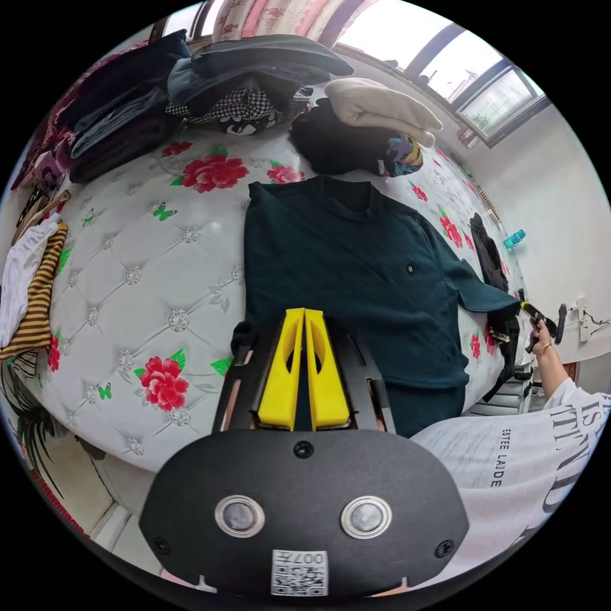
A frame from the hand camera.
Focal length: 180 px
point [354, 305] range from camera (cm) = 29
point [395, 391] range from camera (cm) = 29
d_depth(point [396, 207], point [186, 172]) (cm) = 13
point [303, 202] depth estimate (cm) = 32
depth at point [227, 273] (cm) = 26
